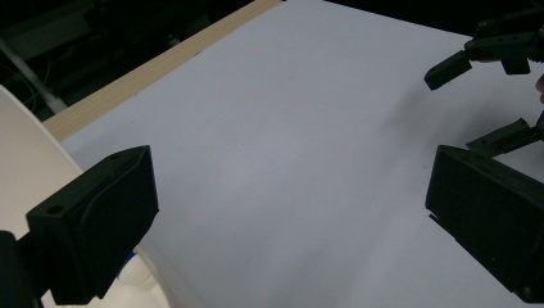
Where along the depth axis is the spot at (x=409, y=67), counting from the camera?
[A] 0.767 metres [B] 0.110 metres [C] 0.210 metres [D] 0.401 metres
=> D
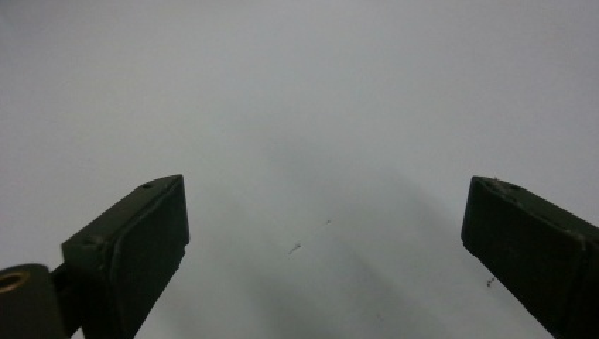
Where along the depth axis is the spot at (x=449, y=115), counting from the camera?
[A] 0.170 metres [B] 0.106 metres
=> A
